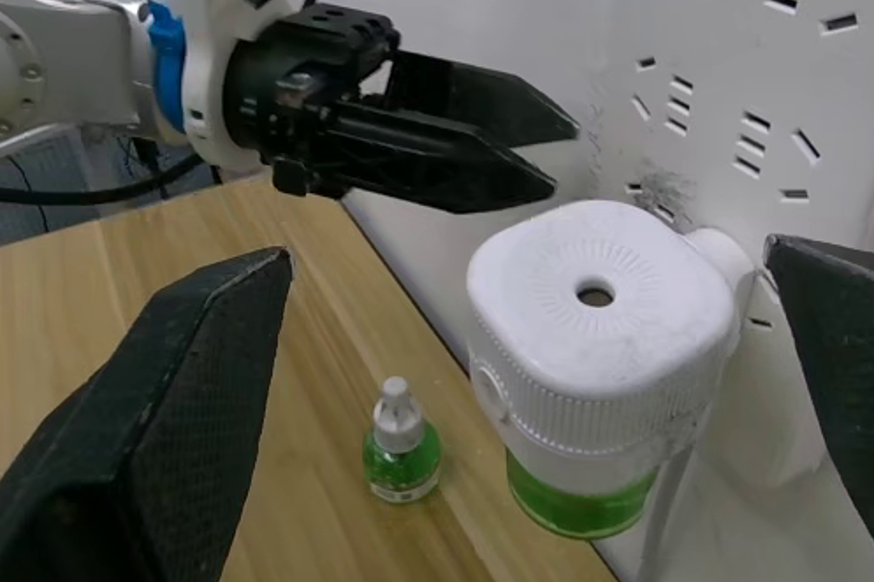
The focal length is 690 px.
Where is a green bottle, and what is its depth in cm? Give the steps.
Location: (401, 440)
Edges: (364, 439), (438, 439)
Apparent size = 438 − 364 = 74 px
Real size ≈ 4.0 cm
Depth = focal length × real size / apparent size = 690 × 4.0 / 74 = 37.3 cm
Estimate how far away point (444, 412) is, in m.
0.43
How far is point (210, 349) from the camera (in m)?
0.07
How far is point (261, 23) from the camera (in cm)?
22.0
